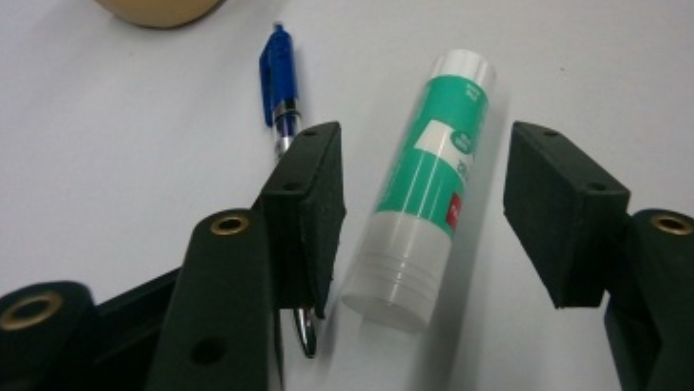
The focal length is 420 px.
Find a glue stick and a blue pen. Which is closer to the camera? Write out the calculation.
Glue stick: pixel (407, 245), depth ≈ 11.4 cm
Blue pen: pixel (277, 60), depth ≈ 17.8 cm
Compare the depths: 11.4 < 17.8
Answer: glue stick
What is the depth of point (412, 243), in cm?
11.4
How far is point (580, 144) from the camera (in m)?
0.156
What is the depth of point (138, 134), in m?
0.173
